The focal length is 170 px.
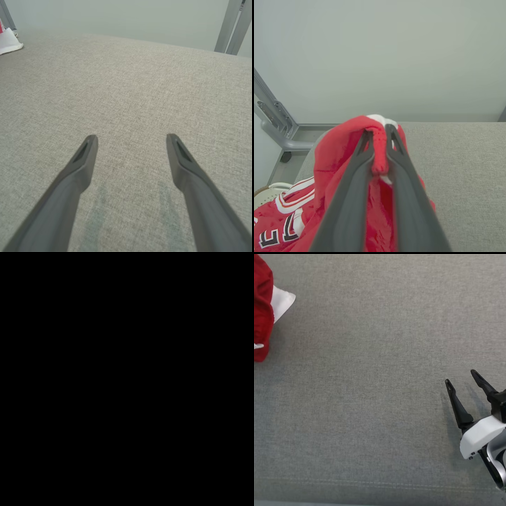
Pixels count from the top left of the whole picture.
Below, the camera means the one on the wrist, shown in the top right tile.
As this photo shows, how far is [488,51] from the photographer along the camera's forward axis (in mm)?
510

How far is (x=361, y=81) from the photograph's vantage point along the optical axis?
2.072 feet

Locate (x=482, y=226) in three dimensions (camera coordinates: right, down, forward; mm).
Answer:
(150, 146, 251)

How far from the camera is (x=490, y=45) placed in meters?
0.495

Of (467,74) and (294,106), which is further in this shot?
(294,106)

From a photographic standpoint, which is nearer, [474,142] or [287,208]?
[287,208]

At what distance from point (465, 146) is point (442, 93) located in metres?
0.340

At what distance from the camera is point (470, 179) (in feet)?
0.976

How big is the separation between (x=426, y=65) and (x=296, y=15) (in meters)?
0.426

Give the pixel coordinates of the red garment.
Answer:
(333, 164)

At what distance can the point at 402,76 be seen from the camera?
1.969 ft

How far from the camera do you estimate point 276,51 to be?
56.5cm

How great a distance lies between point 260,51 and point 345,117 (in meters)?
0.407

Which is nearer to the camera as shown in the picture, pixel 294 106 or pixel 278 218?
pixel 278 218

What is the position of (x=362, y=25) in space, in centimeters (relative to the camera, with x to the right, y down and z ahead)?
(-5.2, -29.2, 48.4)

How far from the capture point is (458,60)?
539 mm

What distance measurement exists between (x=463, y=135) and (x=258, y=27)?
2.195 feet

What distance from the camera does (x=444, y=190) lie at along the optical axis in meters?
0.291
